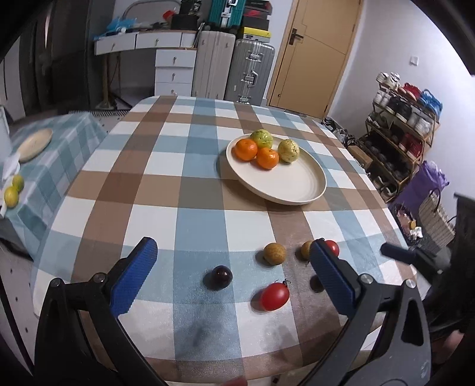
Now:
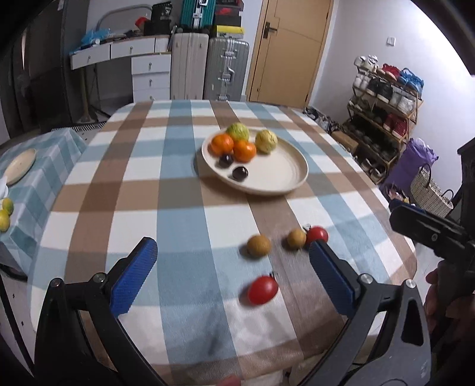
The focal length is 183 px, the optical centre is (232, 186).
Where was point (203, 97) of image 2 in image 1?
[225, 97]
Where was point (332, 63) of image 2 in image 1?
[355, 76]
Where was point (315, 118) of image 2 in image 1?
[333, 130]
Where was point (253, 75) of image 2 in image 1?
[275, 80]
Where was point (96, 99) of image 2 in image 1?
[117, 86]
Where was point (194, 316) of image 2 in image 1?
[206, 316]
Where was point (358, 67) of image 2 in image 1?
[380, 83]
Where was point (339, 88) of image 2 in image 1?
[359, 103]
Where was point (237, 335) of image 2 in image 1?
[245, 338]
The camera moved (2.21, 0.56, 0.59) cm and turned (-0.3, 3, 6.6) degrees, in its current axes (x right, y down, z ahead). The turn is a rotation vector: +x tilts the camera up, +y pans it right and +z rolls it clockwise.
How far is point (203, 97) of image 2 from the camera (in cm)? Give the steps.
In image 1: (225, 97)
Lens distortion: too large to triangulate
Depth by eye ≈ 164.4 cm
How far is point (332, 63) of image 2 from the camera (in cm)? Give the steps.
In image 1: (355, 76)
Lens distortion: too large to triangulate
Depth by eye ≈ 205.0 cm
